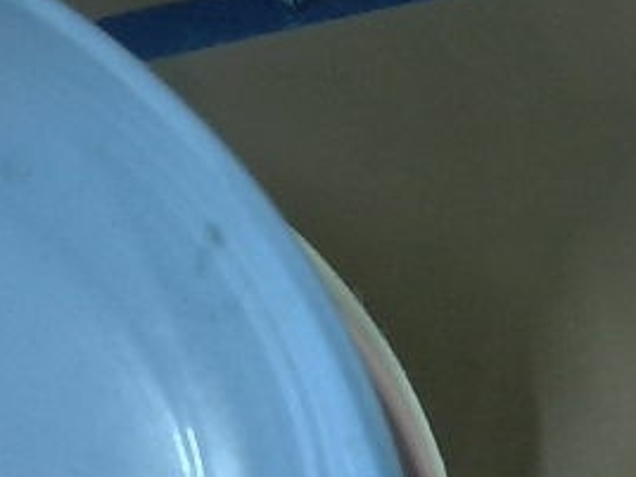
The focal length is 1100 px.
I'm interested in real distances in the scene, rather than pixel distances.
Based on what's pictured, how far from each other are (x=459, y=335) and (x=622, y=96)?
56 millimetres

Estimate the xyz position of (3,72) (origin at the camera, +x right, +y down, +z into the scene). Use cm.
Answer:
(-5.1, -2.7, 17.7)

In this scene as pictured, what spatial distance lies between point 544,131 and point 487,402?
56 mm

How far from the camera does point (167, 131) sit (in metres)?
0.174

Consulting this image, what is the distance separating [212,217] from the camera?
179 millimetres

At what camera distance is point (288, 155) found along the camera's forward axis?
215mm

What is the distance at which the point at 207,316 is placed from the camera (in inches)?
7.48

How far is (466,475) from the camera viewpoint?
0.226m

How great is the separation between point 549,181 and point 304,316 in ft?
0.197

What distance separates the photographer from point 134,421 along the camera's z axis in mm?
205

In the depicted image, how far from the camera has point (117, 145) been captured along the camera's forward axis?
7.04 inches

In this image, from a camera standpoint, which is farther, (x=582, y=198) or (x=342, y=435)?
(x=582, y=198)

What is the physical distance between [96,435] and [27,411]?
0.014m

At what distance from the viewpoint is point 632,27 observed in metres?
0.201

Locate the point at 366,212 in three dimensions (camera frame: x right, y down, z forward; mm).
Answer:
(10, -5, 216)

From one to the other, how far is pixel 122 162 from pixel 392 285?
64 mm

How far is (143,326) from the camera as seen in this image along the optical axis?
197mm

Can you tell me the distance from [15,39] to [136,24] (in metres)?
0.043

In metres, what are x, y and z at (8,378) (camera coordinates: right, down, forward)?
(-0.058, 0.026, 0.209)

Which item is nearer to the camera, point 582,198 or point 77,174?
point 77,174
